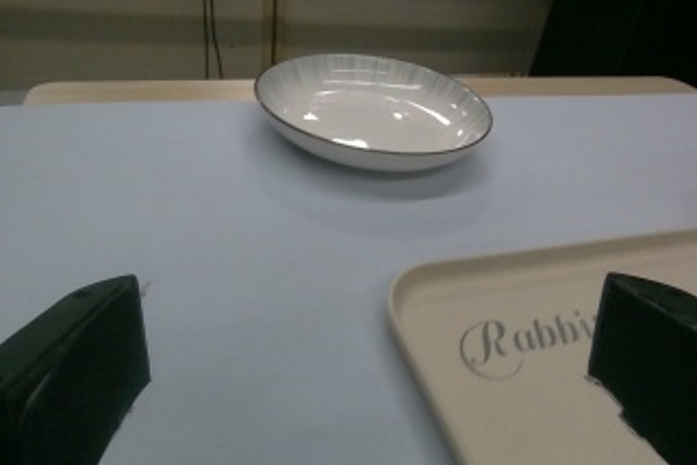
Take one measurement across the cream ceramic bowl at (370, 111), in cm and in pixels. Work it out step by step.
Real span ≈ 17.3 cm
Opposite edges: (260, 100), (488, 126)
Span in pixels = √((488 - 260)² + (126 - 100)²) = 229 px
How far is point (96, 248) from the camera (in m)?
0.25
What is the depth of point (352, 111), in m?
0.40
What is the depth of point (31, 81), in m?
1.29
